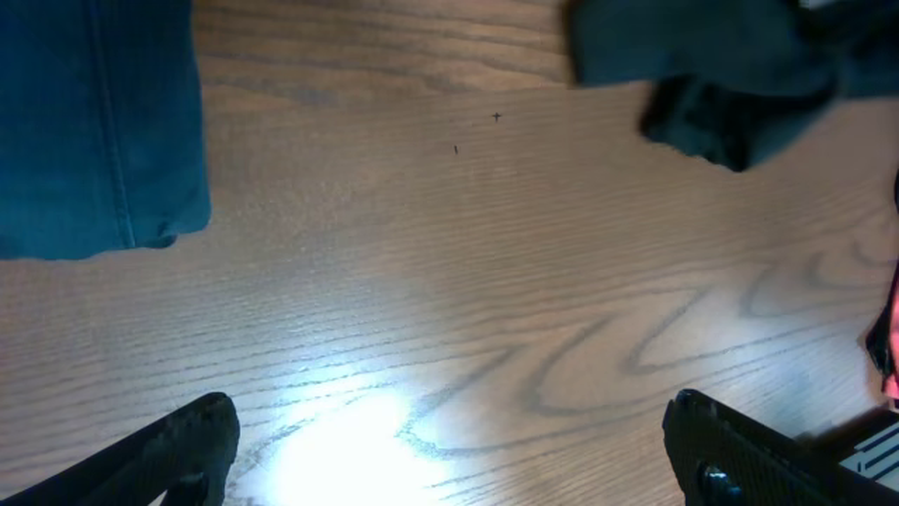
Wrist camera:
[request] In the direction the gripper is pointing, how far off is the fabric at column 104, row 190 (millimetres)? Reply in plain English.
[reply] Measured along the approach axis, the fingertips are short of the fabric at column 104, row 190 by 93 millimetres.
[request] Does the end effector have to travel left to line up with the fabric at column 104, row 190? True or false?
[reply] true
